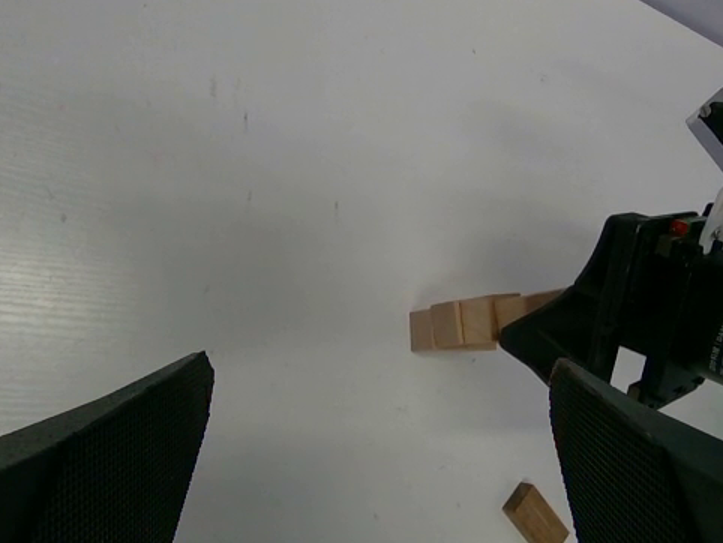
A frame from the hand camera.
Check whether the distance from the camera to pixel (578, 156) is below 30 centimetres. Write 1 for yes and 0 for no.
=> 0
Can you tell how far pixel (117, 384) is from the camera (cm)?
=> 35.1 centimetres
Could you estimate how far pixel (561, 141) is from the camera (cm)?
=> 55.3 centimetres
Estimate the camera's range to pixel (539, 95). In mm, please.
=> 549 millimetres
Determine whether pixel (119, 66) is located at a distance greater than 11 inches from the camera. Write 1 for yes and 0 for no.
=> 1
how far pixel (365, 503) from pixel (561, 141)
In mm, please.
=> 373 millimetres
